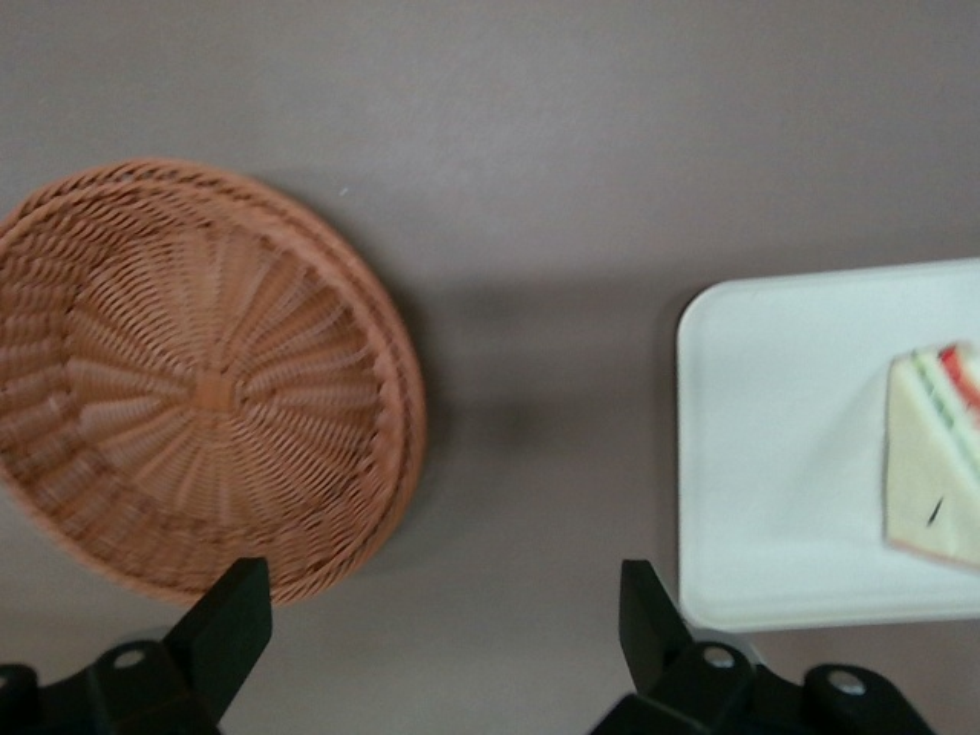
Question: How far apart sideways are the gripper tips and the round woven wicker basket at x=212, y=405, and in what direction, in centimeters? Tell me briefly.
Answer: For the round woven wicker basket: 18.0cm to the left.

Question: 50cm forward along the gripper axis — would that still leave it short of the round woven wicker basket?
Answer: Nope.

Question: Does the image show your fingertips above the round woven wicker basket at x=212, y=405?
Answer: Nope.

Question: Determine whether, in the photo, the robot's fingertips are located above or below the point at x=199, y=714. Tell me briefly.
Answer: In the photo, the robot's fingertips are above the point at x=199, y=714.

